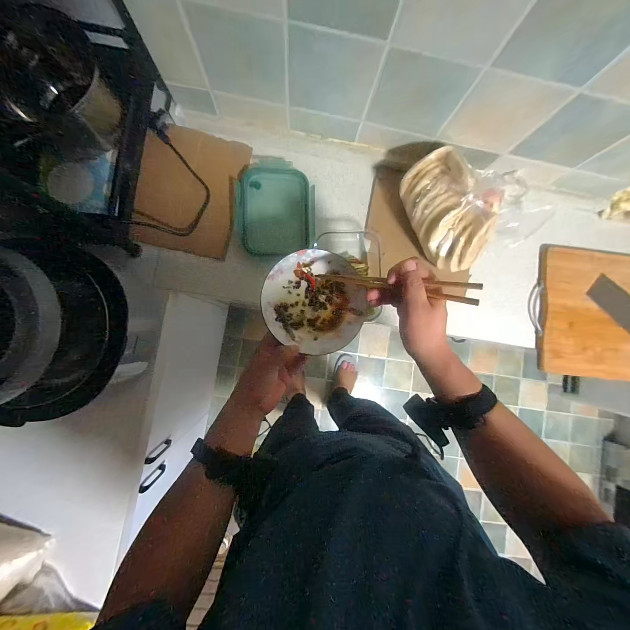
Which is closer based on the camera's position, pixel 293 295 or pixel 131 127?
pixel 293 295

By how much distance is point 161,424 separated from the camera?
0.777 meters

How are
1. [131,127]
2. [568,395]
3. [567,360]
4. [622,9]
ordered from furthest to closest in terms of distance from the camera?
[568,395] → [567,360] → [131,127] → [622,9]

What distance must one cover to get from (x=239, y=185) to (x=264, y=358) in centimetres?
38.1

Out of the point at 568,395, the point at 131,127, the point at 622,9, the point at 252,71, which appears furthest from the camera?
the point at 568,395

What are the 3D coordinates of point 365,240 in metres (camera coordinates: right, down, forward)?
(0.115, -0.170, 0.631)

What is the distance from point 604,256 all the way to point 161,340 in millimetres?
1045

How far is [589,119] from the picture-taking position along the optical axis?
0.491 metres

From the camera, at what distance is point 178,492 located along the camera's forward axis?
37.0 cm

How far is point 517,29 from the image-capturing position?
0.366 meters

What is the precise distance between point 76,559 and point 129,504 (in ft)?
0.460

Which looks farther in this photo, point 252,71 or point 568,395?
point 568,395

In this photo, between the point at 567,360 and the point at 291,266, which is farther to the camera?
the point at 567,360

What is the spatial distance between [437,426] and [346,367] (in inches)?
41.42

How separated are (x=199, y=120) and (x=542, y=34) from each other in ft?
1.969

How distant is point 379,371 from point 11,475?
1.262 meters

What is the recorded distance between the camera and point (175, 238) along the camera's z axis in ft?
2.023

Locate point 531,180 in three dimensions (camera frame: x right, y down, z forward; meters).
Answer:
(0.497, -0.308, 0.632)

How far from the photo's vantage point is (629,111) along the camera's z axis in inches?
18.25

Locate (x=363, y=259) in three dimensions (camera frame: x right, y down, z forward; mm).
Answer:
(112, -128, 634)

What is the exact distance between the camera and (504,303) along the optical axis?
677mm

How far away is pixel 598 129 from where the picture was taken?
0.509 metres

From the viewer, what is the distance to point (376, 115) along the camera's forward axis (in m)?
0.528
